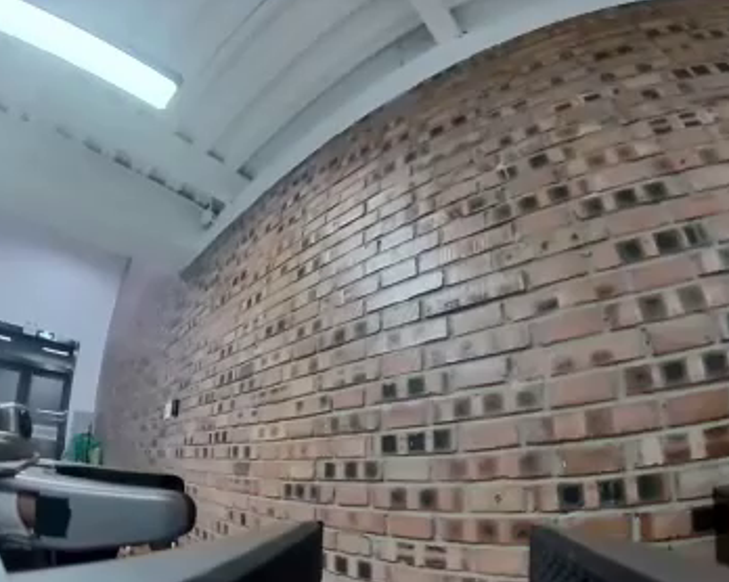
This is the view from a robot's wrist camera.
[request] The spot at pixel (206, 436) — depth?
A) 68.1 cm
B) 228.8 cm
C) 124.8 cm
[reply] C)
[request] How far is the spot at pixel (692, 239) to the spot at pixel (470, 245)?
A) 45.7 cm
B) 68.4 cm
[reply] A)
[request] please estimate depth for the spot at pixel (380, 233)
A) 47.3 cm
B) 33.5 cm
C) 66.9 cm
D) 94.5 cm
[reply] D)
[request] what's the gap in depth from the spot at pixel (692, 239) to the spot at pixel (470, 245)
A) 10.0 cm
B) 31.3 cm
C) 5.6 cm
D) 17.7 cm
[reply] B)
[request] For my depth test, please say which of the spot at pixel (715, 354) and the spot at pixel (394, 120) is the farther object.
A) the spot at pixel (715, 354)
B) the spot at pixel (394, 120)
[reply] B)
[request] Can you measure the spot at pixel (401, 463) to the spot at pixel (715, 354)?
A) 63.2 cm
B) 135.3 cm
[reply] A)
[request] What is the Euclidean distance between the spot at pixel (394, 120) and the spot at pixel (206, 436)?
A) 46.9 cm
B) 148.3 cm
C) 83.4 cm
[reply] B)
